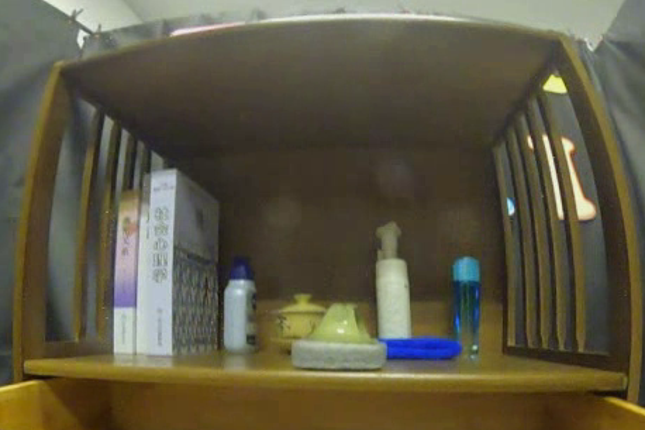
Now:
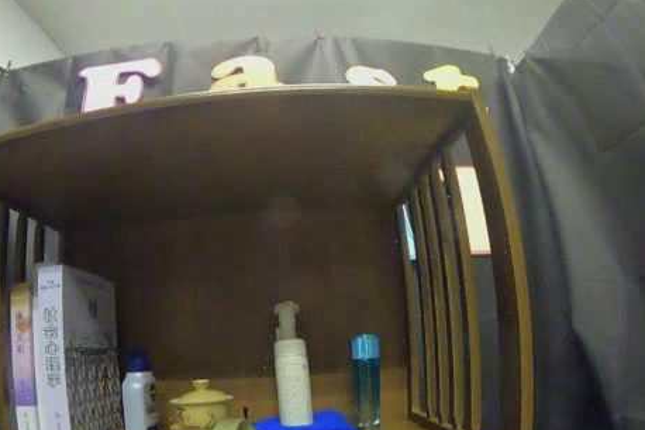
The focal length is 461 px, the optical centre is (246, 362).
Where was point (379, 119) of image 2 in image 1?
[475, 53]
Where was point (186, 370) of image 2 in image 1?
[285, 290]
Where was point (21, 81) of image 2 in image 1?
[113, 41]
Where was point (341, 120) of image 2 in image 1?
[439, 52]
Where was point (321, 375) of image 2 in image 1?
[420, 302]
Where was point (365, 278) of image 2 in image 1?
[464, 214]
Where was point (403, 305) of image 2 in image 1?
[500, 243]
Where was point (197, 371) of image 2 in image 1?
[297, 289]
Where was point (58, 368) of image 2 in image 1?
[165, 264]
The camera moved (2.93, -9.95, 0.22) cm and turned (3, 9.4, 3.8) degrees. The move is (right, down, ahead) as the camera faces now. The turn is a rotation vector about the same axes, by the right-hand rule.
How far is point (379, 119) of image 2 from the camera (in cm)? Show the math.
Match in image 1: (475, 53)
Lens distortion: too large to triangulate
Depth ~ 38.8 cm
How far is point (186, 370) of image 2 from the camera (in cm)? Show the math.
Match in image 1: (285, 290)
Lens distortion: too large to triangulate
Depth ~ 70.3 cm
